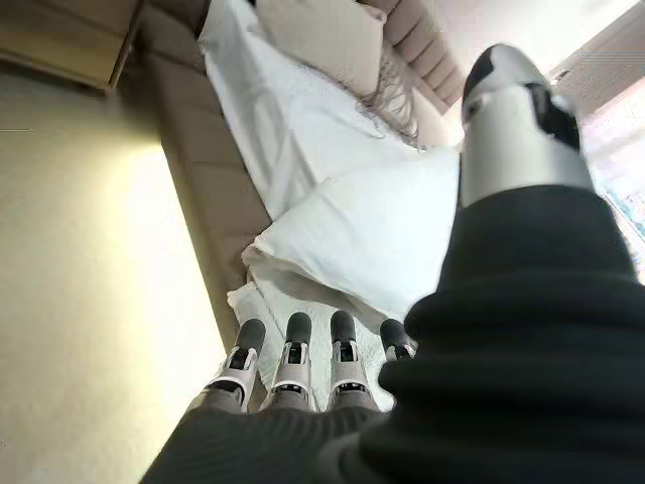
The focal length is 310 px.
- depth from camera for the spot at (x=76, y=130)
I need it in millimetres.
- I'd estimate 744 millimeters.
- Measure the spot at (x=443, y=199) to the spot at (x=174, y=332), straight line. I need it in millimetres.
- The distance is about 693 millimeters.
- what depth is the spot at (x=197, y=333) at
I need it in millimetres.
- 683 millimeters, roughly.
